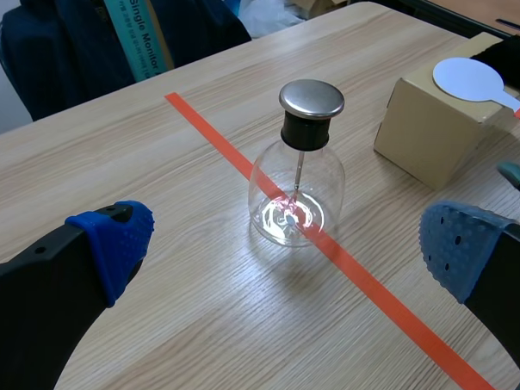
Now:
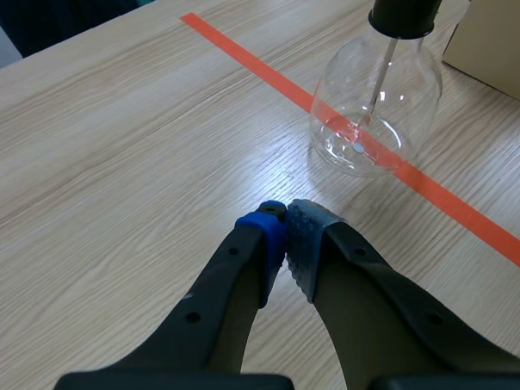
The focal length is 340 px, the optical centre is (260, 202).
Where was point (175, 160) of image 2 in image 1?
hidden
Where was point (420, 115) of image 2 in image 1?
[327, 203]
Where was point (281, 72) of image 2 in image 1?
[240, 150]
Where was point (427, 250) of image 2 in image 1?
[331, 312]
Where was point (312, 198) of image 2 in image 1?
[245, 261]
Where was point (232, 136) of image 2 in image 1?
[189, 203]
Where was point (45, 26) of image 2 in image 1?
[53, 94]
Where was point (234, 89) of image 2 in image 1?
[198, 162]
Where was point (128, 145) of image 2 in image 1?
[104, 205]
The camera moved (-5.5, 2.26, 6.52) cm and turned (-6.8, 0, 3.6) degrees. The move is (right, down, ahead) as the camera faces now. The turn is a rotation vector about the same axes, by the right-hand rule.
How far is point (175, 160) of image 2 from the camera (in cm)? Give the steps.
In image 1: hidden, so can't triangulate
Depth by eye ≈ 30.7 cm
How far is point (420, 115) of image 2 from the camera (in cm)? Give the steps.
In image 1: (327, 203)
Lens distortion: small
Corrected for the turn = (327, 203) rotated by (6.8, 0, -3.6) degrees = (326, 158)
Parallax in x = 326 − 420 = -94 px
Pixels from centre = 326 − 260 = 66 px
Depth = (focal length × move right − pixels from centre × move ahead) / parallax = (340 × (-5.5) − 66 × 6.52) / (-94) = (-1870 − 430.32) / (-94) = -2300.32 / (-94) = 24.5 cm
